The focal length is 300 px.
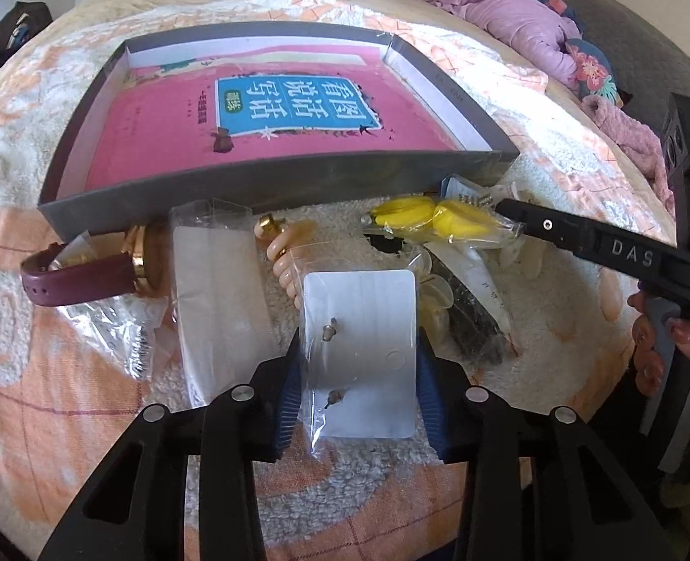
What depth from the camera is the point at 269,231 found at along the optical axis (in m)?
0.129

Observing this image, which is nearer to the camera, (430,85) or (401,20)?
(430,85)

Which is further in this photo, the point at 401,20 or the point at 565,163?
the point at 401,20

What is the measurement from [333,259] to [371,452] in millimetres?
87

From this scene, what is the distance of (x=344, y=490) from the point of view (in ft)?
0.334

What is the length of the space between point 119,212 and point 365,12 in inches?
18.14

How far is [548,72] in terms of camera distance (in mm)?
660

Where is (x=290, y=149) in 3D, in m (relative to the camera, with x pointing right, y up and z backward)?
(-0.035, 0.082, -0.176)

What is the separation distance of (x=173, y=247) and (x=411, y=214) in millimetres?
111

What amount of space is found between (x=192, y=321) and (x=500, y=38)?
49.37 inches

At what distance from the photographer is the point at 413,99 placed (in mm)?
255

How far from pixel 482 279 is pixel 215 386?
12.1 cm

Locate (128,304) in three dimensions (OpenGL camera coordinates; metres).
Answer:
(-0.084, -0.010, -0.096)

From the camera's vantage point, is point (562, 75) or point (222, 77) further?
point (562, 75)

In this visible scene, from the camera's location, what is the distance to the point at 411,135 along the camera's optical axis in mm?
217

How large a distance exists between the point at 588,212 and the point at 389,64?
0.280 metres

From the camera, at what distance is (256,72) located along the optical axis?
0.212m

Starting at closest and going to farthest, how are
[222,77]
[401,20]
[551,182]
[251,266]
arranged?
[251,266] → [222,77] → [551,182] → [401,20]

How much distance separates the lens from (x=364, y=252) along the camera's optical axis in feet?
0.511

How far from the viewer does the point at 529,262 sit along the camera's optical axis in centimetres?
16.4

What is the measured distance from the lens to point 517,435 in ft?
0.207

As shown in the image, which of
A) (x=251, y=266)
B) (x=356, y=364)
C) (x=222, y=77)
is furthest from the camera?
(x=222, y=77)

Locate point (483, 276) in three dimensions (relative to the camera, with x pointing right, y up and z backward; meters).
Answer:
(0.064, 0.001, -0.131)
